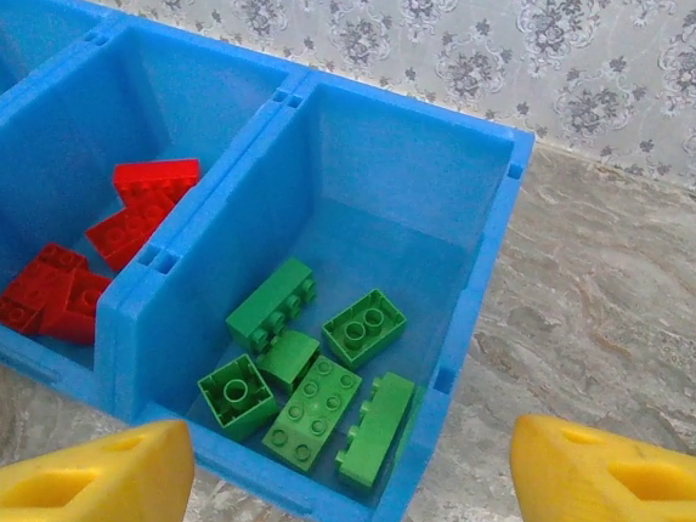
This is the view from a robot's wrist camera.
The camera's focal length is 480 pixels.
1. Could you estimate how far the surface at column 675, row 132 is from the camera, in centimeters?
About 41.4 cm.
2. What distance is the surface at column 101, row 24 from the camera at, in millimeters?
About 341 mm.
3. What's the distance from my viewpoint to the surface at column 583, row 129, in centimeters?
About 44.8 cm.
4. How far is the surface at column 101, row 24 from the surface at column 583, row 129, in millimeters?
About 419 mm.
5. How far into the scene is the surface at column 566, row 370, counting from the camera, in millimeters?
About 324 mm.
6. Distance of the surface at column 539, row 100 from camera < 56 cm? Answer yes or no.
Yes.
